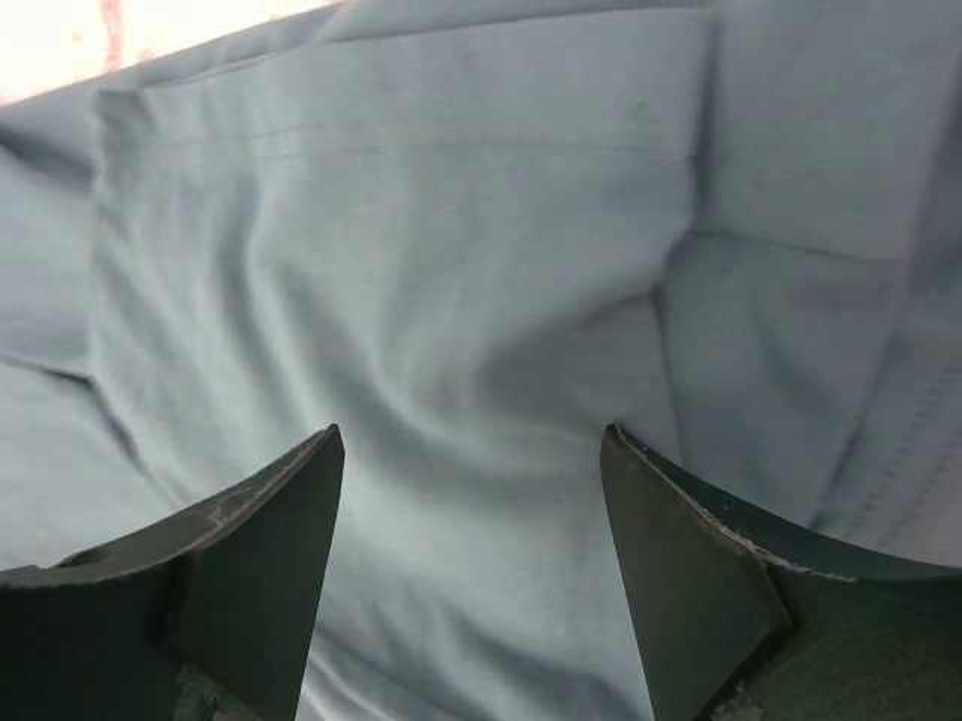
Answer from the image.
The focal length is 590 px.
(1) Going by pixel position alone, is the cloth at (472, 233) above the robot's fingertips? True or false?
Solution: true
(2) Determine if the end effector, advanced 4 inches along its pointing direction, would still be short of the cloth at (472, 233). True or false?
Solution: false
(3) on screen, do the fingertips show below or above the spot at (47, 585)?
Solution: above
